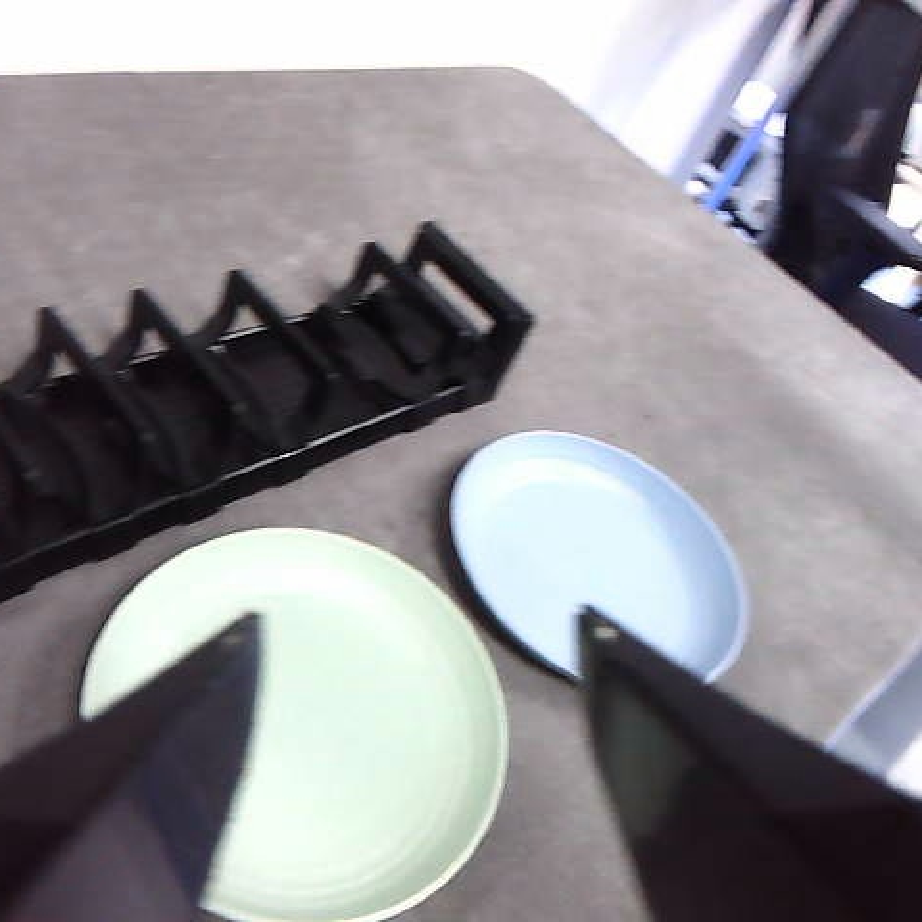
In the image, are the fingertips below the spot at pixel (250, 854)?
No
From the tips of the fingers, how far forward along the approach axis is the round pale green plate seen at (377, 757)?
9.1 inches
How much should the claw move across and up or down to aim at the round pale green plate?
Left by 0.8 inches, then down by 8.3 inches
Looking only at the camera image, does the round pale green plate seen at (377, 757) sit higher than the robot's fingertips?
No
